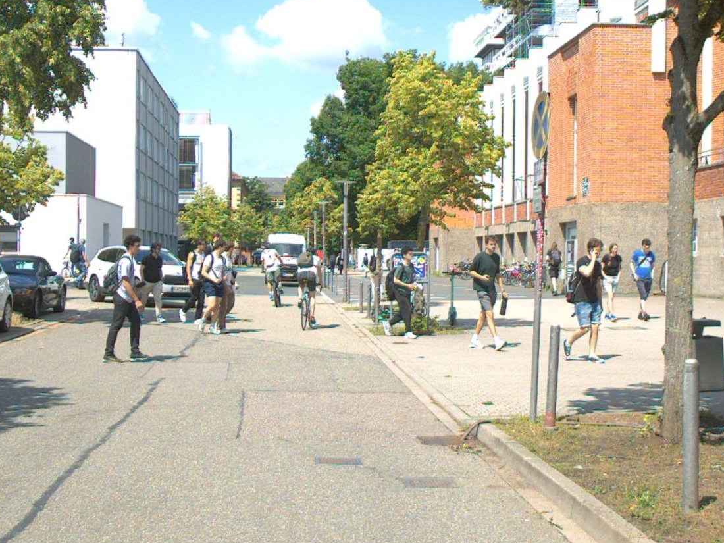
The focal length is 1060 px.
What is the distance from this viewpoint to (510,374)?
1456 centimetres

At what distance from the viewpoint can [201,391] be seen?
12.4 meters

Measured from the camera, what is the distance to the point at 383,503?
6826 mm

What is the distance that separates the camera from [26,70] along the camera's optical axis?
19.7 m

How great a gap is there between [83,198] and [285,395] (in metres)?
49.7

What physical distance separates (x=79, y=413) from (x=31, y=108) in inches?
398

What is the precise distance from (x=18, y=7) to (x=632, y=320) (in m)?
14.7

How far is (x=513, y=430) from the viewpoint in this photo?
932cm

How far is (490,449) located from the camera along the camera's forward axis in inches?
360

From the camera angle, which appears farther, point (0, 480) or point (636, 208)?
point (636, 208)

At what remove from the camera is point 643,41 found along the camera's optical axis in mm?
37336

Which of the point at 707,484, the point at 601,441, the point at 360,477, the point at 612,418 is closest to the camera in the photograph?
the point at 707,484

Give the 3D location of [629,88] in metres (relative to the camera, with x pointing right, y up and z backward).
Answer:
(9.27, 6.05, -37.27)

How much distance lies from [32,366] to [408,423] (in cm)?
641

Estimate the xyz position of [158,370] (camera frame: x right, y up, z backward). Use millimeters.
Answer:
(-2797, -1302, -14555)

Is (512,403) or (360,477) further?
(512,403)

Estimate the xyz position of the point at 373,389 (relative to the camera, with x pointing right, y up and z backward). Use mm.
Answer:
(135, -1378, -12988)

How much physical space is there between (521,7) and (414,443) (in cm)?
377

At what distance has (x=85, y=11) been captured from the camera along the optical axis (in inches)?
833

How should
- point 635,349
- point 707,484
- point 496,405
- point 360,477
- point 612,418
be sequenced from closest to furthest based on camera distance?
point 707,484 → point 360,477 → point 612,418 → point 496,405 → point 635,349

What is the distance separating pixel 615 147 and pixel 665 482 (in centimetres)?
3152

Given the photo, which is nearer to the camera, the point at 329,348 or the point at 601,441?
the point at 601,441

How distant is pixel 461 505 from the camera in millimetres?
7035
